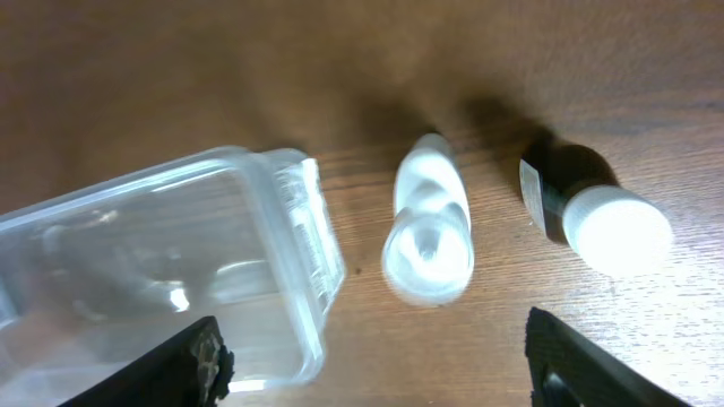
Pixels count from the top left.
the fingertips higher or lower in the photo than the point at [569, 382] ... higher
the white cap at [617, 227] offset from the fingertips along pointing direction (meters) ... 0.04
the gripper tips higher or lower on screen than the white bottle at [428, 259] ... lower
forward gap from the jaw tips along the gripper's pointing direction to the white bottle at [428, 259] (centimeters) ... 6
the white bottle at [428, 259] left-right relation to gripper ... right
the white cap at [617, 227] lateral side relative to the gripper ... right
